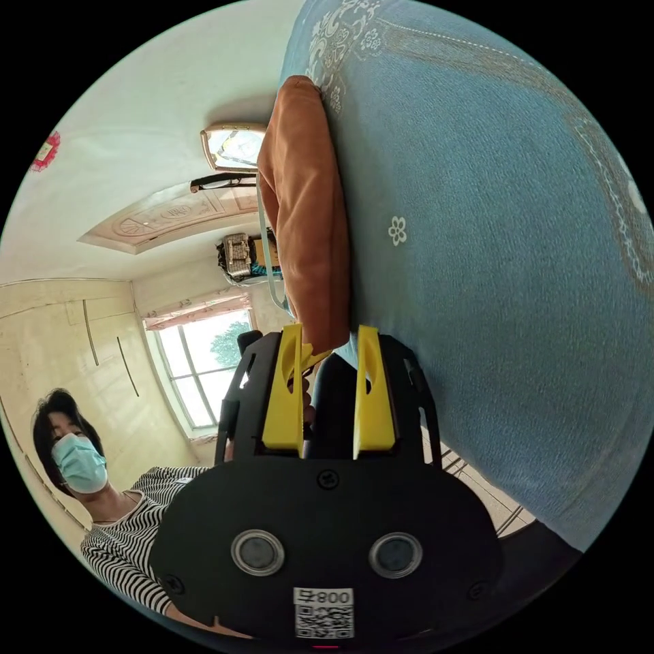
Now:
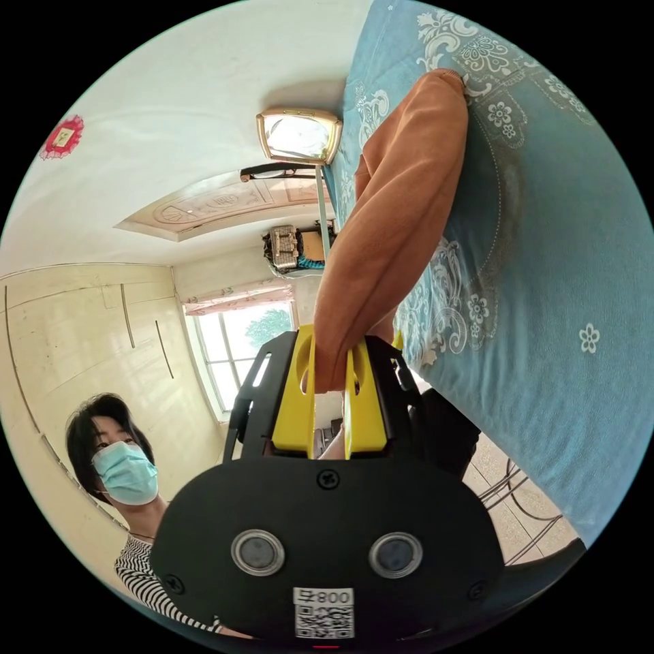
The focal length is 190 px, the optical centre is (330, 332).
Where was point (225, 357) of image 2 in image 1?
[188, 372]
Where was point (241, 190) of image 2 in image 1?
[193, 200]
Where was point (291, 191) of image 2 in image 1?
[241, 200]
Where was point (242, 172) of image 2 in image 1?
[192, 183]
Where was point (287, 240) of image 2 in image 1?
[240, 248]
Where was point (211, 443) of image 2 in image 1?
[184, 461]
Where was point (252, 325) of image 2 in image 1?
[213, 337]
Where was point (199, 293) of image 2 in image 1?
[158, 307]
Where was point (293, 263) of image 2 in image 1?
[247, 270]
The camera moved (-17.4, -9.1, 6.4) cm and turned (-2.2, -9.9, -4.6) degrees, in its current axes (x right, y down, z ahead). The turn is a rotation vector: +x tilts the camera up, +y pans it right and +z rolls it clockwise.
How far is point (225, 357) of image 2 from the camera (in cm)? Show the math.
In image 1: (188, 372)
Lens distortion: too large to triangulate
Estimated depth ~ 447.5 cm
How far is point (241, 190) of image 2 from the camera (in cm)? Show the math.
In image 1: (193, 200)
Lens distortion: too large to triangulate
Estimated depth ~ 156.8 cm
